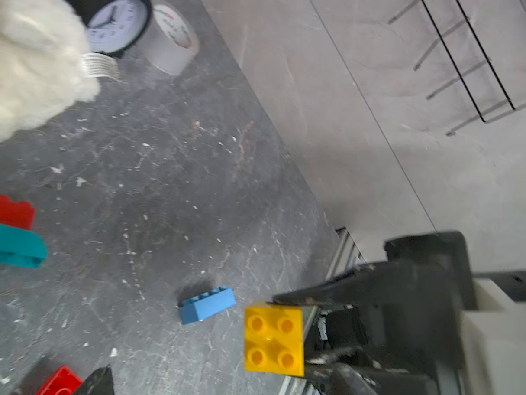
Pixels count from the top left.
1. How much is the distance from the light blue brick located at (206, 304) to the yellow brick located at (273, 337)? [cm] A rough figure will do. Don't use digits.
Nineteen centimetres
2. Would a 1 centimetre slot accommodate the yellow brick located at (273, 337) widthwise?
No
